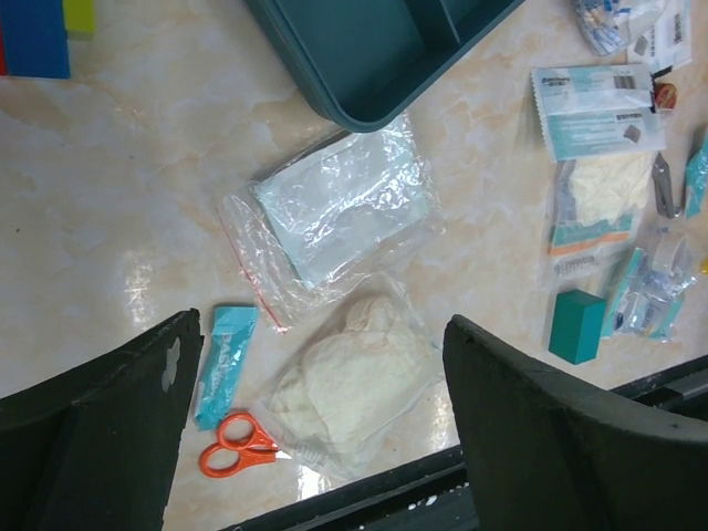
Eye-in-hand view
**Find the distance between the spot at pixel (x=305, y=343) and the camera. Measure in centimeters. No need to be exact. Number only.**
28

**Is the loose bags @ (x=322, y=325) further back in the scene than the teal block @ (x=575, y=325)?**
Nope.

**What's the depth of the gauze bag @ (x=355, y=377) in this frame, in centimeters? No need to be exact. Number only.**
28

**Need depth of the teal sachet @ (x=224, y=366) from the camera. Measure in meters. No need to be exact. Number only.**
0.25

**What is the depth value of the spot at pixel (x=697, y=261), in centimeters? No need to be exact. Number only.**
46

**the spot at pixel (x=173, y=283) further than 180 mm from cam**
Yep.

